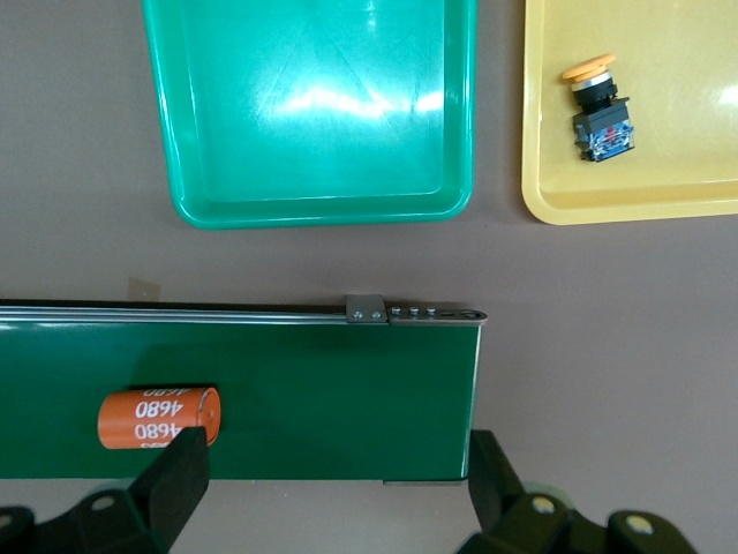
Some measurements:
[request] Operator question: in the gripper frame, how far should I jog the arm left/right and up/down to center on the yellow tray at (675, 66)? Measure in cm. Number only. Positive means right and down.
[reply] [26.9, -21.3]
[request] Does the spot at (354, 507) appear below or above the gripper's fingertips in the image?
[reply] below
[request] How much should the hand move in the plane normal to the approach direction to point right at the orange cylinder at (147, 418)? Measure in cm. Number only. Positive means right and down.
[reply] [-16.1, 6.8]
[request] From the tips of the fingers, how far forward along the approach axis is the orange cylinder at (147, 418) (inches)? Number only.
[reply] 6.8
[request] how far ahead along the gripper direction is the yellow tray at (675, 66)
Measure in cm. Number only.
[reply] 23.4
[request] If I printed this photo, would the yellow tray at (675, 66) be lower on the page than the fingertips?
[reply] no
